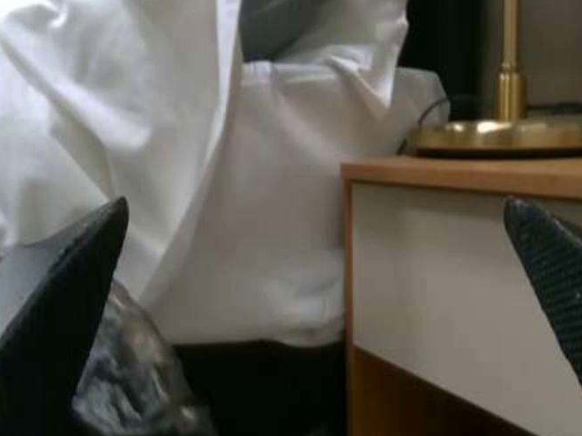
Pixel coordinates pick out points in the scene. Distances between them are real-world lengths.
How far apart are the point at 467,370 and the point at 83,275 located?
0.415 meters

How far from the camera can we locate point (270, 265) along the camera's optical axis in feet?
1.573

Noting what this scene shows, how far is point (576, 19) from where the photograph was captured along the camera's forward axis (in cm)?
60.6

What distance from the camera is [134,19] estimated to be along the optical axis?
31.2cm

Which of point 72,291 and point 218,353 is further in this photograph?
point 218,353

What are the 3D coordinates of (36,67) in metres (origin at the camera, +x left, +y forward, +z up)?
(0.183, 0.300, 0.081)

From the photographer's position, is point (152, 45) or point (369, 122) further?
point (369, 122)

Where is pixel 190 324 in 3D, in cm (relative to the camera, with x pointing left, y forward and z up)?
(9.6, 41.3, -7.7)

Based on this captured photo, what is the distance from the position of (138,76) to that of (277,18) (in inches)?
10.02

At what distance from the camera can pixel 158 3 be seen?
0.312 meters

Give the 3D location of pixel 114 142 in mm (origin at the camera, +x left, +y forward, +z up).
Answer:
(128, 307, 41)

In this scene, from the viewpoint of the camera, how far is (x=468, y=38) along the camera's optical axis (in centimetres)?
66.7

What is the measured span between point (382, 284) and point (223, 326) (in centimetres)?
18.8

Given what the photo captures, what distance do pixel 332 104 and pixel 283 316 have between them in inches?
7.92

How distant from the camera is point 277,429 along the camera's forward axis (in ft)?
1.734

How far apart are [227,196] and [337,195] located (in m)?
0.154

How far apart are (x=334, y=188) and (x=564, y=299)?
1.426ft

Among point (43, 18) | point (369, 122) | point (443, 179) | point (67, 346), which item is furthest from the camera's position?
point (369, 122)

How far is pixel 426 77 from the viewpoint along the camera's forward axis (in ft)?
2.070

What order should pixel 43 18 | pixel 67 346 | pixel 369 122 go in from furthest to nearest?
pixel 369 122, pixel 43 18, pixel 67 346

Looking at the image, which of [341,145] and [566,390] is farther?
[341,145]

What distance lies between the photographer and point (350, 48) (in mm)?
544

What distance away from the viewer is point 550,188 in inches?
13.62
